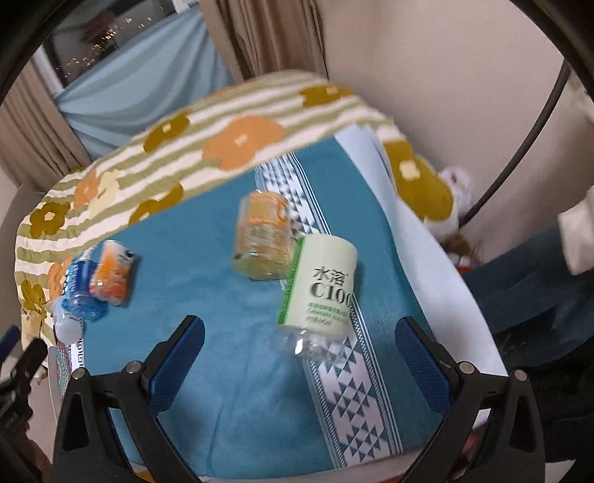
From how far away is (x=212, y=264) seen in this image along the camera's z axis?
0.27 meters

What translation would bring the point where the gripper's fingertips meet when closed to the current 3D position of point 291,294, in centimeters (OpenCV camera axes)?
(-0.6, -0.4, 5.4)

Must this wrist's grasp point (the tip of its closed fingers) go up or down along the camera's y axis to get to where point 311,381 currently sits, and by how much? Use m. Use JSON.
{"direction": "down", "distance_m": 0.088}

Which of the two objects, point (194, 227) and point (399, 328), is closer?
point (399, 328)

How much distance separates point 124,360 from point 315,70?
4.735ft

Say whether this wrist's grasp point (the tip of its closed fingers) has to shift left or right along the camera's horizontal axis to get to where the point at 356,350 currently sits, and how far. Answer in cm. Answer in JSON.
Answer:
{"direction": "right", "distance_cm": 5.6}

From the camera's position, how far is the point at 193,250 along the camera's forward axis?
11.25 inches

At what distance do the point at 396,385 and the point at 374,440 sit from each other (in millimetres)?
61

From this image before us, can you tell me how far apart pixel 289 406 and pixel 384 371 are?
0.323 feet

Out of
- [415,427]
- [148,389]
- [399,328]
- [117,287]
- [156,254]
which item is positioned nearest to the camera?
[148,389]

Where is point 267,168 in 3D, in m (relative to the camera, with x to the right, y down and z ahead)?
(-0.048, -0.136, 0.343)

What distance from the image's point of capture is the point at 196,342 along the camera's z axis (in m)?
0.10

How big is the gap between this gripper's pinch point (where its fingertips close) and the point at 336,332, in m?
0.06

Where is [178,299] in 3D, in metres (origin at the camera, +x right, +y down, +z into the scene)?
(-0.151, 0.058, 0.257)

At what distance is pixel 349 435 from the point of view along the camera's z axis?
0.542ft

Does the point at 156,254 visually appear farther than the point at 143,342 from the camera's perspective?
Yes

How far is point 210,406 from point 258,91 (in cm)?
107.0

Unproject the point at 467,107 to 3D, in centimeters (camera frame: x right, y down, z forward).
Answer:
(46.8, -40.3, 39.7)

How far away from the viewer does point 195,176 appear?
2.050ft

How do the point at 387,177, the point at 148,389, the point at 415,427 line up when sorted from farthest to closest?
the point at 387,177 > the point at 415,427 > the point at 148,389

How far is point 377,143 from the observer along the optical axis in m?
0.27

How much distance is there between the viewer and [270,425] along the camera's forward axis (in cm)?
18.0

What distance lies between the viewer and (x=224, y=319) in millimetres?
238

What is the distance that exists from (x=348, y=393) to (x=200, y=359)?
162mm

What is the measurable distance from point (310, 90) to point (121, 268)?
2.978ft

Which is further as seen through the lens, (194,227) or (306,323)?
(194,227)

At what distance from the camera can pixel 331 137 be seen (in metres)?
0.34
